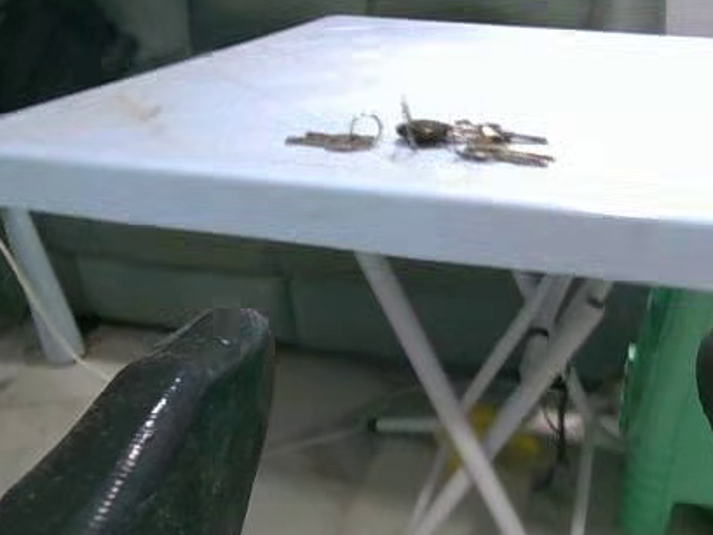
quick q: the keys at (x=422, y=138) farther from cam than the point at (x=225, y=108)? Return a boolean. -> False
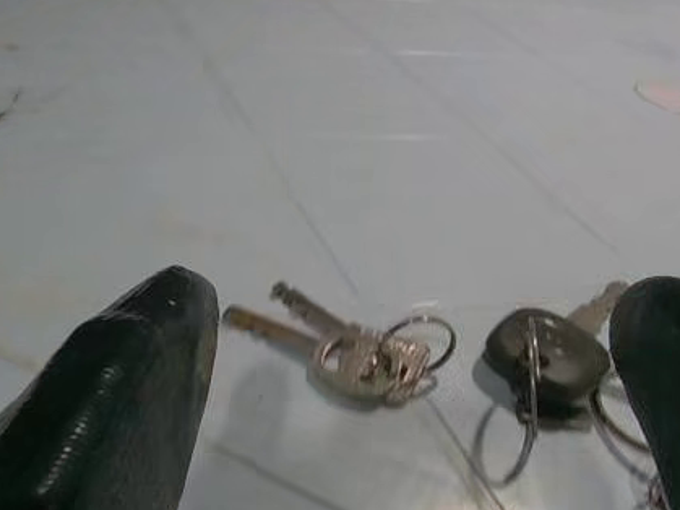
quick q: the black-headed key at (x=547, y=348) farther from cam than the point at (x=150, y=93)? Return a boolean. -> False
